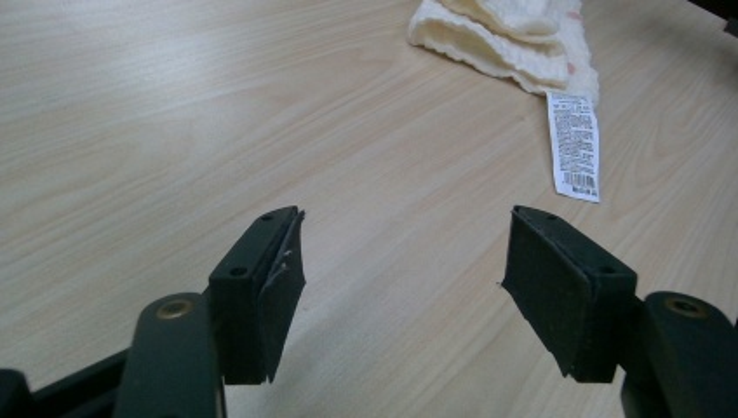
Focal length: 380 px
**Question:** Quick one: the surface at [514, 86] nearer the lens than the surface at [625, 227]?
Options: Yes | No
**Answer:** No

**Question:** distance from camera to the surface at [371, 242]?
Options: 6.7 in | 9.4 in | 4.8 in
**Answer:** 6.7 in

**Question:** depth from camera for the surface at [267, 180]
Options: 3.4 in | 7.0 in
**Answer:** 7.0 in

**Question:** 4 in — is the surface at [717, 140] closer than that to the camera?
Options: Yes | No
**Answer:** No

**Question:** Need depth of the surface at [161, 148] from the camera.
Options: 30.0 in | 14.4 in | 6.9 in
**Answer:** 6.9 in

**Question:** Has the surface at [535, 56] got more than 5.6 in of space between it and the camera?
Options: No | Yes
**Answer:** Yes

